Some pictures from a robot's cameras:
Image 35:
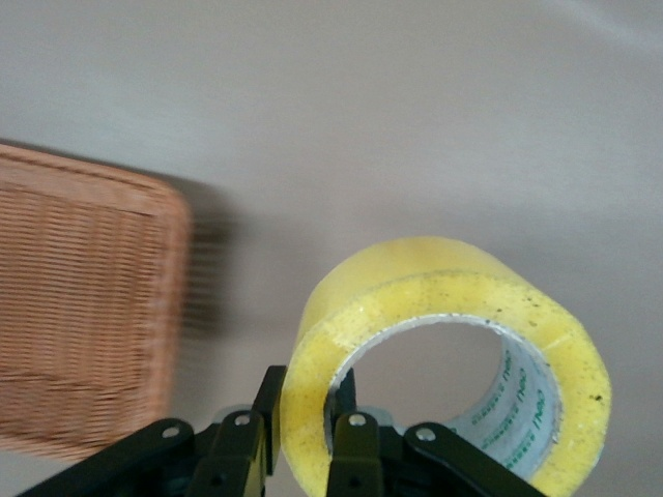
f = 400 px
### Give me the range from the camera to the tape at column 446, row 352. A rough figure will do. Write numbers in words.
three hundred ninety-five millimetres

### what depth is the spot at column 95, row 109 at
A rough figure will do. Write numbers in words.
three hundred forty-two millimetres

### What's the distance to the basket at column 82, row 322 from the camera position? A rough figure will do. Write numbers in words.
three hundred seventy millimetres

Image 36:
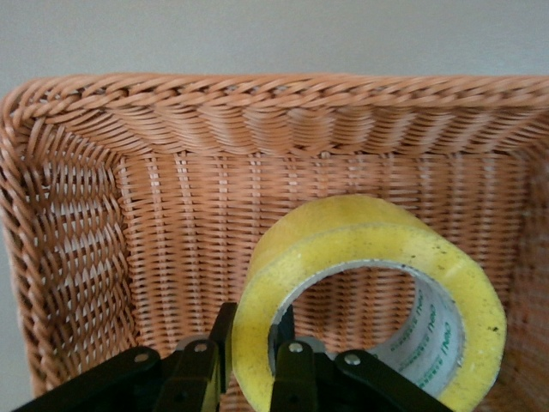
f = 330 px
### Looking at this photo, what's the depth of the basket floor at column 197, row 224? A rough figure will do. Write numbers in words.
two hundred thirty-three millimetres

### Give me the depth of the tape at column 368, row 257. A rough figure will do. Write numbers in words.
one hundred twenty-six millimetres

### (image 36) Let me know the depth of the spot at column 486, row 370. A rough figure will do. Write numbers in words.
one hundred thirty-five millimetres

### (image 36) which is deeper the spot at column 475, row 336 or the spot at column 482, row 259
the spot at column 482, row 259

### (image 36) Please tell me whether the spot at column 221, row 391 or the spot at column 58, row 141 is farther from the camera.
the spot at column 58, row 141

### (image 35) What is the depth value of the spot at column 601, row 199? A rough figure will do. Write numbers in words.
three hundred seventy-five millimetres

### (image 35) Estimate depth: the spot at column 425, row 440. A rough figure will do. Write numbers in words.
one hundred eight millimetres

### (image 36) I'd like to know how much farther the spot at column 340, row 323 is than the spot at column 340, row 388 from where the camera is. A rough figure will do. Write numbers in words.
one hundred thirty-nine millimetres

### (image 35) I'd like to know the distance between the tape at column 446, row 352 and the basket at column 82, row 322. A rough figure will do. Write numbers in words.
three hundred forty-seven millimetres

